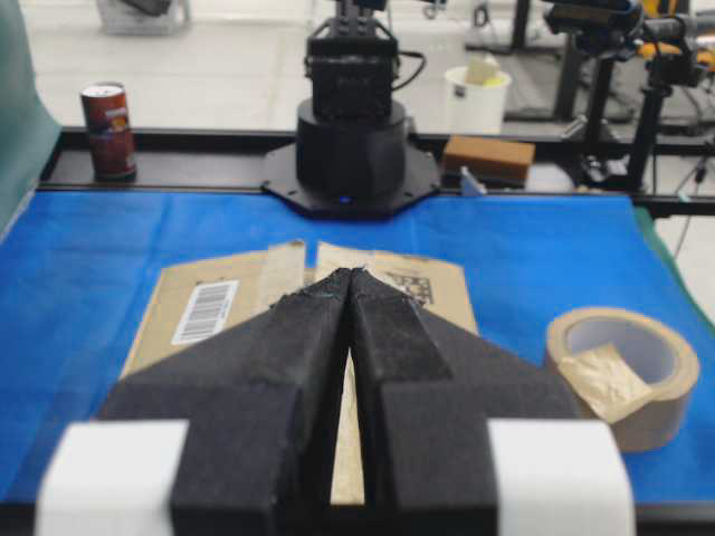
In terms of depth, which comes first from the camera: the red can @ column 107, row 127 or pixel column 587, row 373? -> pixel column 587, row 373
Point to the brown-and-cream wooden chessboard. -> Not in this picture
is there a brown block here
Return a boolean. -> True
